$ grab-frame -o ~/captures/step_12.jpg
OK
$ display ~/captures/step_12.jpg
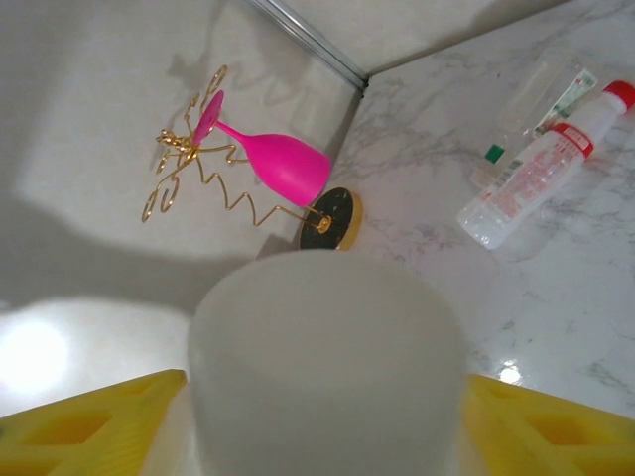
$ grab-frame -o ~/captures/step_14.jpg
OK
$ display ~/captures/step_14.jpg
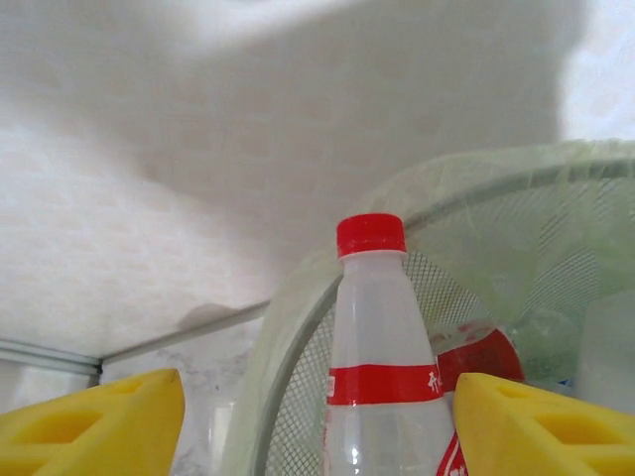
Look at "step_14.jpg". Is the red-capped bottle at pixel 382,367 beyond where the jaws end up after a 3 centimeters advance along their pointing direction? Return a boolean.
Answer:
True
